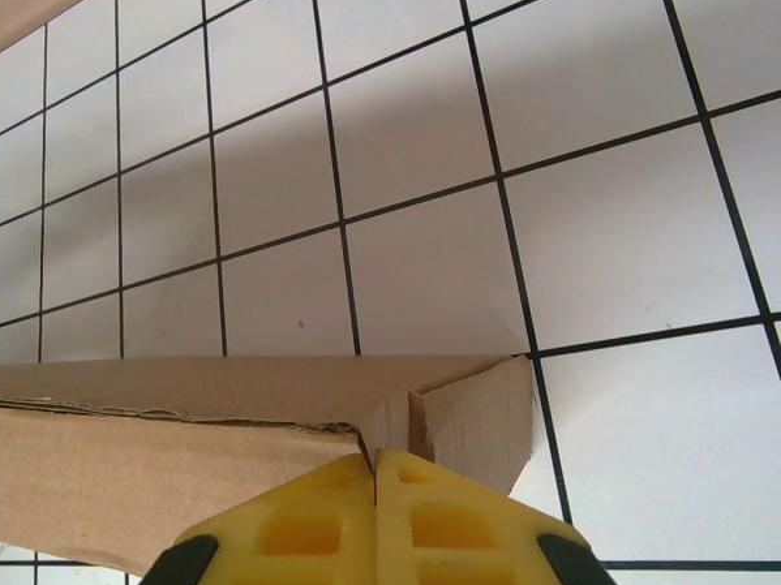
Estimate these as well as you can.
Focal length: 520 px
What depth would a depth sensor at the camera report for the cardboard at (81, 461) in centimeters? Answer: About 16 cm
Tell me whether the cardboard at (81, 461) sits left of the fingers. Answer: Yep
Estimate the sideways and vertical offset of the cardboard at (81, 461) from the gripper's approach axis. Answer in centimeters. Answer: Left: 9 cm / down: 4 cm
